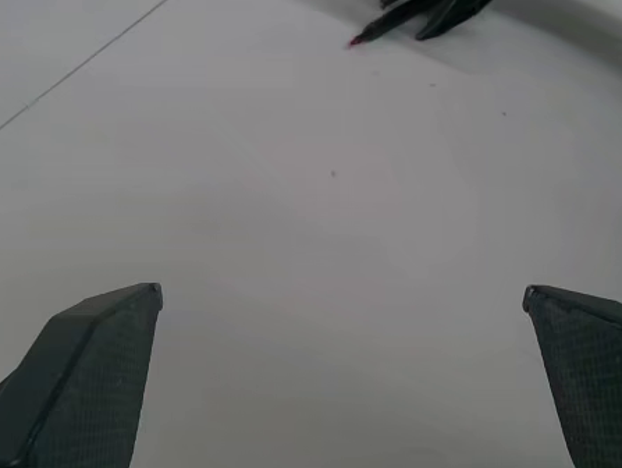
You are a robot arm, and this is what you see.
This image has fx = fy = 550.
Query: Looking at this photo, is the spot at <49, 78> farther from the camera than the spot at <585, 410>? True or false?
Result: True
Query: How far is the spot at <585, 410> from the spot at <473, 2>? Tell me briefly.
Result: Close to 31.6 cm.
Query: Distance, the spot at <49, 78> to the spot at <610, 429>? Tell me briefly.
Result: Straight line: 29.9 cm.
Query: Guess how far the spot at <81, 322> is from the lens. Answer in a sentence.
Result: It's roughly 7.3 cm from the lens.
Query: Estimate, in the real 3D scene, the distance from the spot at <81, 322> to the spot at <91, 57>. Tell me briefly.
Result: Around 27.2 cm, point to point.
Query: Need the closer of the spot at <52, 447> and the spot at <91, 57> to the camera. Tell me briefly.
Result: The spot at <52, 447>, it seems.
Query: Distance of the spot at <473, 2> from the lens? Answer in a sentence.
Result: It's 34.4 cm away.
Query: Let me know the depth of the spot at <610, 429>. Tell me briefly.
Result: Estimated at 7.6 cm.
